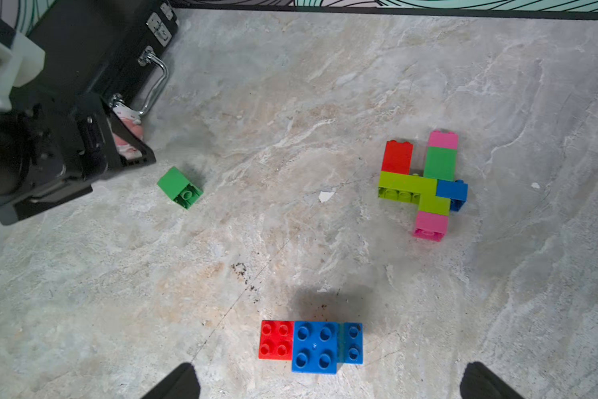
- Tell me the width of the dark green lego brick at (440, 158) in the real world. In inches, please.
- 1.3 inches
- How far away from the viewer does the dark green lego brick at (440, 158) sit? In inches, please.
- 12.6 inches
